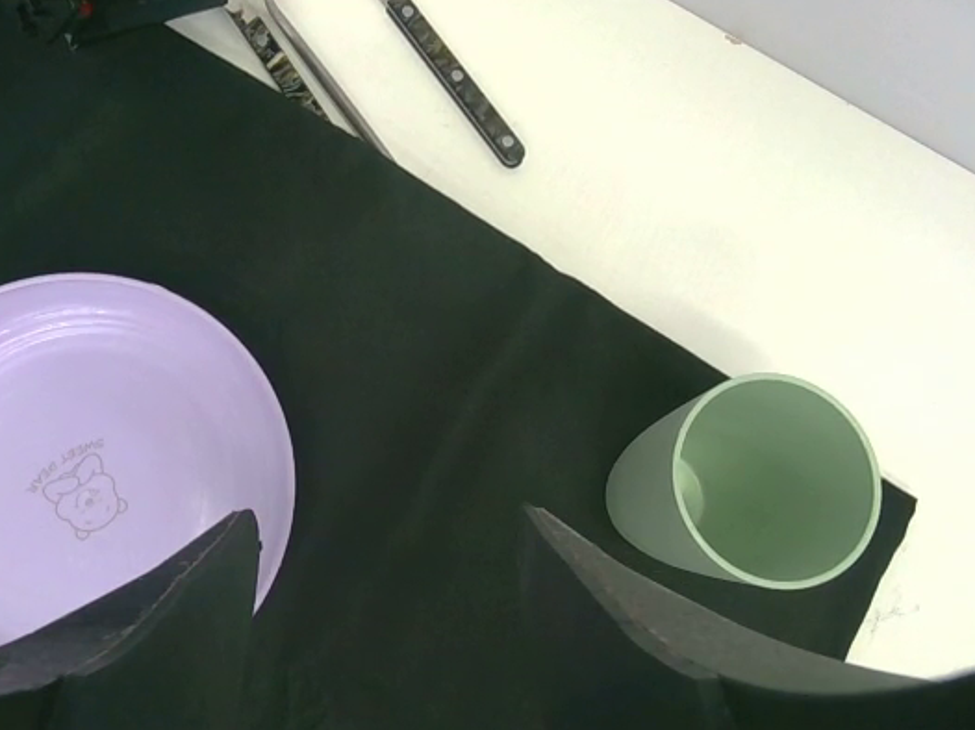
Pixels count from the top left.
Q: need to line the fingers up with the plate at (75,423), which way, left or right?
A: Left
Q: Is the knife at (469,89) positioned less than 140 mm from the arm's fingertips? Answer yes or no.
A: No
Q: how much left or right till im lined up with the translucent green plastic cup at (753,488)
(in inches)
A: 6.5 in to the right
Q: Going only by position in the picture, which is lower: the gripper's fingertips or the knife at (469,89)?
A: The gripper's fingertips
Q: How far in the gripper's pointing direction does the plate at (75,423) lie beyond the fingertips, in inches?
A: 5.6 in
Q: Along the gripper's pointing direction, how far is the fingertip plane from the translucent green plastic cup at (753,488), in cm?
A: 11.0 cm
